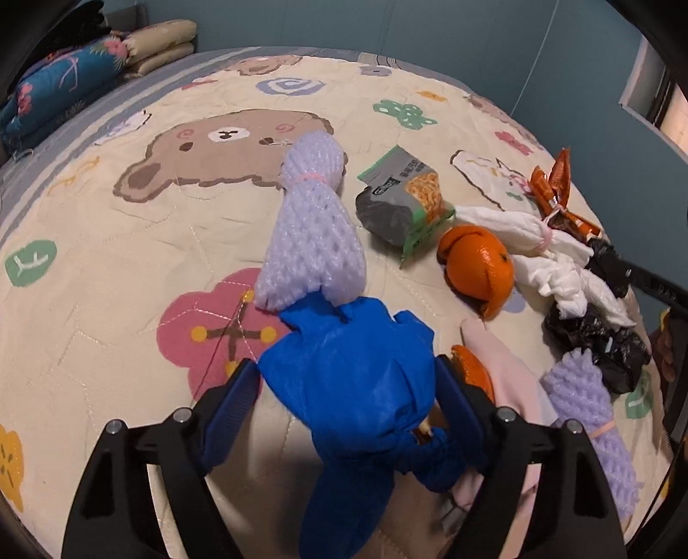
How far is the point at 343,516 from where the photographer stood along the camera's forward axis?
0.248ft

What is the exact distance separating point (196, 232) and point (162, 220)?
3.6 centimetres

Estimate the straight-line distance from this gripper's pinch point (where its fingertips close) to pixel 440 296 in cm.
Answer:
7.6

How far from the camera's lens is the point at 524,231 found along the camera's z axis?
17.4 centimetres

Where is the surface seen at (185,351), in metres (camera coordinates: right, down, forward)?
(-0.077, 0.029, 0.110)

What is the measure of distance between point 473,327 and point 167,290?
181mm

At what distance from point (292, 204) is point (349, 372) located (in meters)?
0.087

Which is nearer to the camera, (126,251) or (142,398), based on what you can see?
(142,398)

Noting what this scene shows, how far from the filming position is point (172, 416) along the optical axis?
0.222ft

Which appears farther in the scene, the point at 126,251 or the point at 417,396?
the point at 126,251

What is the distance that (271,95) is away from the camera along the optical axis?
30.0 centimetres

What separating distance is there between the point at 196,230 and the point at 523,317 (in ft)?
0.790

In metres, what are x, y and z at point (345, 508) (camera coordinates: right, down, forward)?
(0.001, 0.085, 0.078)

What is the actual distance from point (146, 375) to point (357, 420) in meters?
0.101

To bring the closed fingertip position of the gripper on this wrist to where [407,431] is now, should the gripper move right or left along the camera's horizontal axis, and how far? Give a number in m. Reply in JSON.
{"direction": "right", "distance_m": 0.025}

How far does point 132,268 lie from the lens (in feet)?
0.425

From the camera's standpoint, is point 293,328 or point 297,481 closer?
point 297,481

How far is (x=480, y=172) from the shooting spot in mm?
259

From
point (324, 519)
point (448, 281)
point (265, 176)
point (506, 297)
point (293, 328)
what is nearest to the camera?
point (324, 519)

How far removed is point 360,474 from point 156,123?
1.415ft

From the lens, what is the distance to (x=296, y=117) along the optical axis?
0.263 m

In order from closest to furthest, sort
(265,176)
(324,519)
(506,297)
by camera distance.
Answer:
(324,519), (506,297), (265,176)

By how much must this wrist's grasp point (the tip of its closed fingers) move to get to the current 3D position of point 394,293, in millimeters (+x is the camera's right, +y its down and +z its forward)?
(31, -34, 24)

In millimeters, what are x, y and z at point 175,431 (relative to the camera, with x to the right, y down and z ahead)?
(-52, 43, 61)

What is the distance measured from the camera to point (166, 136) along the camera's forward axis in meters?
0.219

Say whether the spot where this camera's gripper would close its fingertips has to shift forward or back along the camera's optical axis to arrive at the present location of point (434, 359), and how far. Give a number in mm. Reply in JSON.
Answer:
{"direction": "back", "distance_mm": 23}

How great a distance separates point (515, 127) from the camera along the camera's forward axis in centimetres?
40.7
